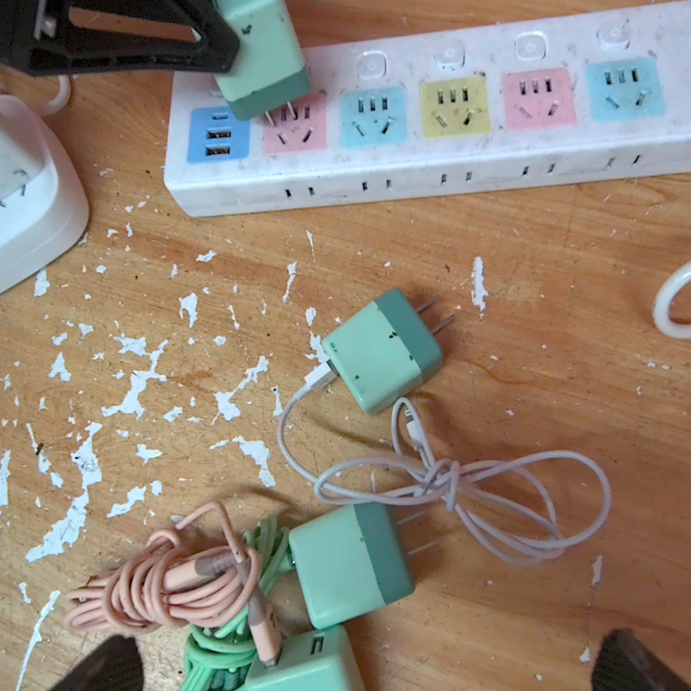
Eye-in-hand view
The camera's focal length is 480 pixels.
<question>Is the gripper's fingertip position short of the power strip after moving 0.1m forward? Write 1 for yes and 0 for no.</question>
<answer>1</answer>
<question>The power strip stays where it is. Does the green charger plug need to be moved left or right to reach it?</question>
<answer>right</answer>
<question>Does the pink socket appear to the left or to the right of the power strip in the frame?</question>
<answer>left</answer>
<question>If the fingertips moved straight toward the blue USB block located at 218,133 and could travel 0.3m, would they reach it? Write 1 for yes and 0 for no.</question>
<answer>1</answer>
